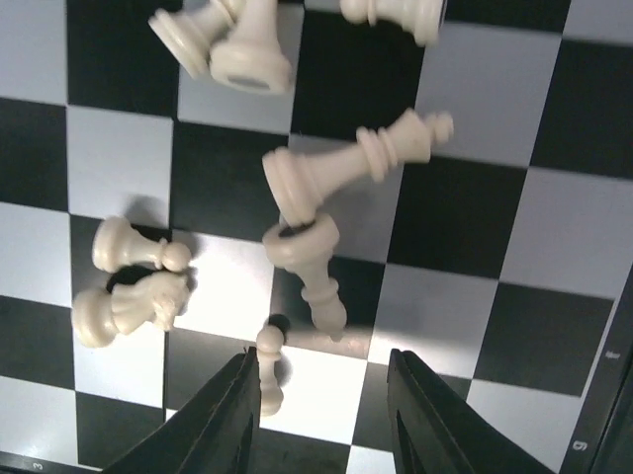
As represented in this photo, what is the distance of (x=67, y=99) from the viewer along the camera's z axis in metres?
0.108

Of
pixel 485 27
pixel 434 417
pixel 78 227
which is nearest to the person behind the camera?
pixel 434 417

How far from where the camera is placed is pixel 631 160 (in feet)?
0.316

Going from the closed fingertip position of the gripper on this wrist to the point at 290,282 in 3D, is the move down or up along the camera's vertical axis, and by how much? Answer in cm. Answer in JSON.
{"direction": "up", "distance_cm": 2.0}

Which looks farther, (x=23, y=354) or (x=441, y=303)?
(x=23, y=354)

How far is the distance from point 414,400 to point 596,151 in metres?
0.079

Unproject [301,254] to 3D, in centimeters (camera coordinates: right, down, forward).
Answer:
(-0.3, 0.4, 9.5)

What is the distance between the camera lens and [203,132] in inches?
4.19

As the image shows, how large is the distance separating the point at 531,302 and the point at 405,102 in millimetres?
66

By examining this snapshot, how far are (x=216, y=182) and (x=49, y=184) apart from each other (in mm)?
52

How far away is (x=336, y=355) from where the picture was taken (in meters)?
0.118

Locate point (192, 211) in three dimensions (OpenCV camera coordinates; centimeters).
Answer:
(-3.5, -0.8, 11.2)

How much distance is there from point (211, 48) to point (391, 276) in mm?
76

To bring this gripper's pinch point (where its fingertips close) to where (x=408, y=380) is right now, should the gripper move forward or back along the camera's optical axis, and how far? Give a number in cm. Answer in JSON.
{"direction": "back", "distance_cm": 2.1}

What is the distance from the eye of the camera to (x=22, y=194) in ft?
0.382

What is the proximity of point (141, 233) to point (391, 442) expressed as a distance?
4.01 inches

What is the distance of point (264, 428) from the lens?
127mm

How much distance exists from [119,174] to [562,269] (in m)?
0.127

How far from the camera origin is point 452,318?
4.37 inches

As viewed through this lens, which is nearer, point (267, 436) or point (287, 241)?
point (287, 241)

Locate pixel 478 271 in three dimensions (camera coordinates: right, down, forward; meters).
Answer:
(0.046, 0.009, 0.107)

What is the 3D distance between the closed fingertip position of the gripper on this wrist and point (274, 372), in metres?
0.031

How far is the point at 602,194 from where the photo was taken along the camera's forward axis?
3.89 inches

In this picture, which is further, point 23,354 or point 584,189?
point 23,354

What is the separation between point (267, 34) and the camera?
3.46 inches

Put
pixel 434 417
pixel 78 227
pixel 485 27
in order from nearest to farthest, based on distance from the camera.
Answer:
1. pixel 434 417
2. pixel 485 27
3. pixel 78 227

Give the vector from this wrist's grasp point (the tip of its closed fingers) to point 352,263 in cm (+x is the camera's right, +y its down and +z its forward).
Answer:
(0.9, -2.6, 1.5)
